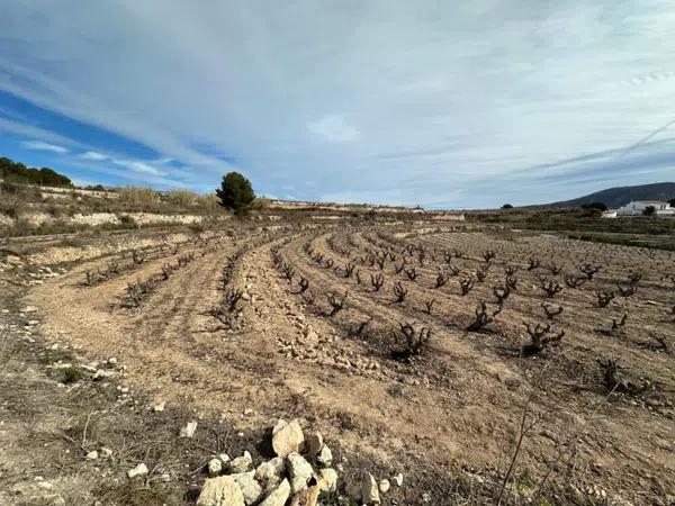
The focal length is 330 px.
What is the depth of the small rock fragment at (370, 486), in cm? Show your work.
Endpoints: (367, 472), (371, 504)
True size ~ 30.8 cm
Size in the image = sqrt((371 - 367)**2 + (504 - 472)**2) = 32 px
Depth = focal length * true size / size in the image = 330 * 30.8 / 32 = 317.6 cm
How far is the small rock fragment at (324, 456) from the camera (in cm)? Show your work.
Endpoints: (328, 445), (318, 463)
True size ~ 21.0 cm
Size in the image = sqrt((328 - 318)**2 + (463 - 445)**2) = 21 px
Depth = focal length * true size / size in the image = 330 * 21.0 / 21 = 330.0 cm
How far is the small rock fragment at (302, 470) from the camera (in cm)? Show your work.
Endpoints: (295, 453), (295, 492)
True size ~ 37.8 cm
Size in the image = 492 - 453 = 39 px
Depth = focal length * true size / size in the image = 330 * 37.8 / 39 = 319.8 cm
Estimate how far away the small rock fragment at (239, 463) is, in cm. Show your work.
Endpoints: (230, 462), (252, 462)
True size ~ 23.0 cm
Size in the image = 252 - 230 = 22 px
Depth = focal length * true size / size in the image = 330 * 23.0 / 22 = 345.0 cm
